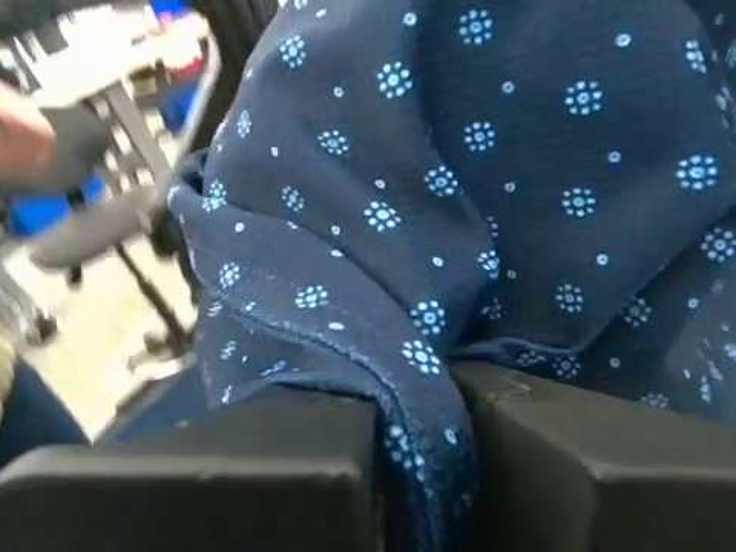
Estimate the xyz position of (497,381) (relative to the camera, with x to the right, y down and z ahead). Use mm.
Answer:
(22, 18, 87)

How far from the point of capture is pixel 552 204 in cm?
11.6

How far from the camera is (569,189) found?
0.12m

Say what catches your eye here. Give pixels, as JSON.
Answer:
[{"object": "navy dotted cloth", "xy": [505, 201]}]

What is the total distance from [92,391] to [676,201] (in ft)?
7.72

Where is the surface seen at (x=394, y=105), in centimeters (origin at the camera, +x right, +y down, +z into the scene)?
(0.5, -3.4, 9.9)

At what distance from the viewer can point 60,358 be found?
238.1cm

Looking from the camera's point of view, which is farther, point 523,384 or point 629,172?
point 629,172

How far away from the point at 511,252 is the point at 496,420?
0.06 m

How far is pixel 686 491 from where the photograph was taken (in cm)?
4.3

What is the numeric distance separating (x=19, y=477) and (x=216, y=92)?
36.9 centimetres

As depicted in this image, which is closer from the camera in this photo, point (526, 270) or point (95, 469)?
point (95, 469)

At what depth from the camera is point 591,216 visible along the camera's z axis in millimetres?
115

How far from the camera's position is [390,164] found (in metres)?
0.10

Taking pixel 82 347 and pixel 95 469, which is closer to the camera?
pixel 95 469

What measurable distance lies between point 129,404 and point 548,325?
2.05 m

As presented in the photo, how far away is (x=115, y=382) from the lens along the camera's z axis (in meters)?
2.04

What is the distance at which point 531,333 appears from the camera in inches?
4.65
